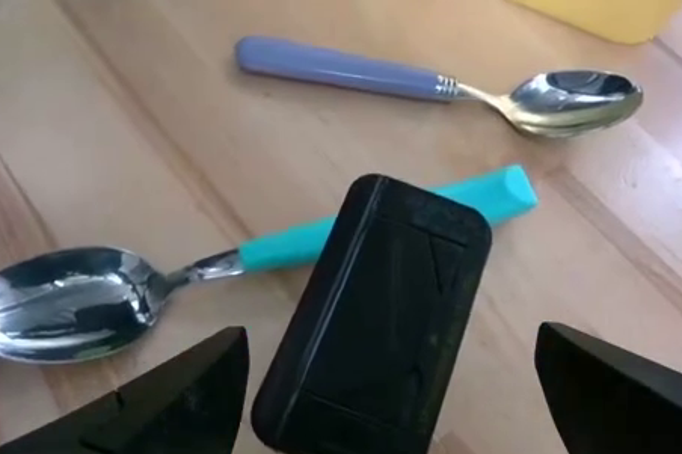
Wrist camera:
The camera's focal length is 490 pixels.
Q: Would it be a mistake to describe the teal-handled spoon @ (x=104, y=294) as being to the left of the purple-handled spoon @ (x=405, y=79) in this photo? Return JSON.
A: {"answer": "no"}
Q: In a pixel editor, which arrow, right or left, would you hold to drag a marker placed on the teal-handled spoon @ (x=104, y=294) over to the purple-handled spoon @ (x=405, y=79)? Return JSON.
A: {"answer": "right"}
